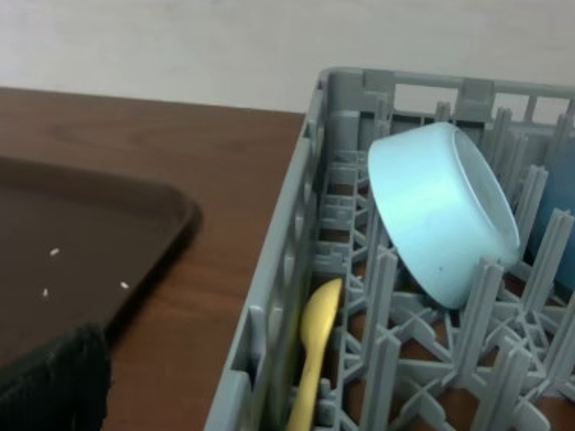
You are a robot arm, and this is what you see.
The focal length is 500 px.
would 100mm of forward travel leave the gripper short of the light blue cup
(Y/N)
Y
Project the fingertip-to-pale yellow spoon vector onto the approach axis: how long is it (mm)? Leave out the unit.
164
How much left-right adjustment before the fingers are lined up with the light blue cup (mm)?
right: 52
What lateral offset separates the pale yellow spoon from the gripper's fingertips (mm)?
left: 13
